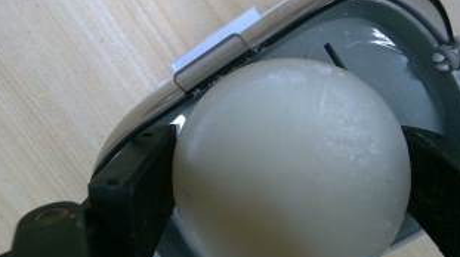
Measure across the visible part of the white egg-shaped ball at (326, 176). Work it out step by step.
Actual span ≈ 6.0 cm
Edges: (173, 176), (410, 176)
Span in pixels = 410 - 173 = 237 px
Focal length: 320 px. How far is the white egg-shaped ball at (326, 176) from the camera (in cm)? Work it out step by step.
Depth = focal length × actual span / span in pixels = 320 × 6.0 / 237 = 8.1 cm
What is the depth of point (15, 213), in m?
0.17
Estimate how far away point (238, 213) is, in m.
0.08
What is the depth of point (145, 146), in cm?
8.0
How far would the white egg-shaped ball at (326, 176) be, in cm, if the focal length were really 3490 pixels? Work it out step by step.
Depth = focal length × actual span / span in pixels = 3490 × 6.0 / 237 = 88.4 cm
